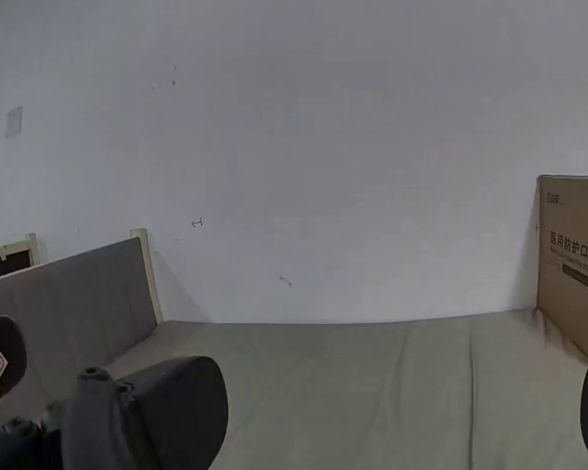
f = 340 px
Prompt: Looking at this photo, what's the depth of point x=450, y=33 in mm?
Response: 905 millimetres

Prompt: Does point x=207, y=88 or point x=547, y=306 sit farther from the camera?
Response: point x=207, y=88

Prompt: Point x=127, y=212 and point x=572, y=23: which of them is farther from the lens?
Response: point x=127, y=212

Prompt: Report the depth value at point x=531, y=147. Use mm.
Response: 904 millimetres

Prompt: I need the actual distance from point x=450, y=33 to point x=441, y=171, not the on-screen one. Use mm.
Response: 492 millimetres

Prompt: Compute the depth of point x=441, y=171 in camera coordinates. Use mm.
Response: 1010 millimetres

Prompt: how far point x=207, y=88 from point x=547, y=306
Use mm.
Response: 1457 millimetres

